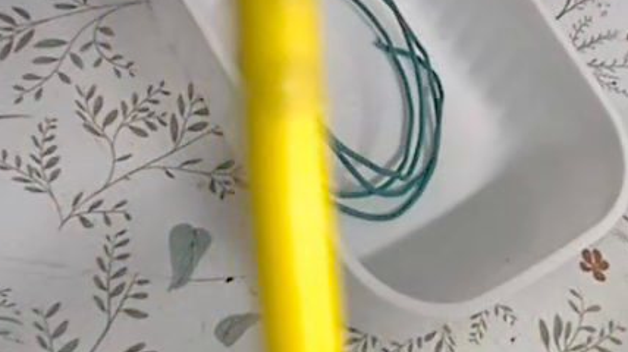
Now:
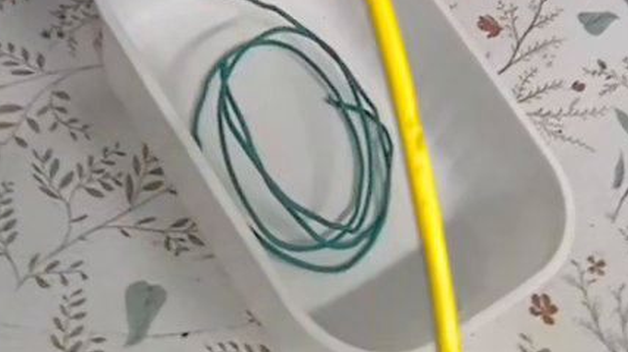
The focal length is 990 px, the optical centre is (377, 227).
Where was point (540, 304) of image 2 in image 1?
[592, 259]
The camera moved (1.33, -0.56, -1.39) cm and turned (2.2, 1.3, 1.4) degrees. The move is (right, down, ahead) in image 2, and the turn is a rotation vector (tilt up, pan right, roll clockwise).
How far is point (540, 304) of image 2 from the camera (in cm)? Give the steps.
Match in image 1: (592, 259)
Lens distortion: small
Corrected for the turn = (592, 259) rotated by (-2.2, -1.3, -1.4) degrees = (570, 292)
Disparity in x = 570 - 540 = 30 px
Pixels from centre = 570 - 377 = 193 px
Depth = (focal length * move right - pixels from centre * move ahead) / disparity = (990 * 1.33 - 193 * (-1.39)) / 30 = (1316.7 - (-268.27)) / 30 = 1584.97 / 30 = 52.8 cm
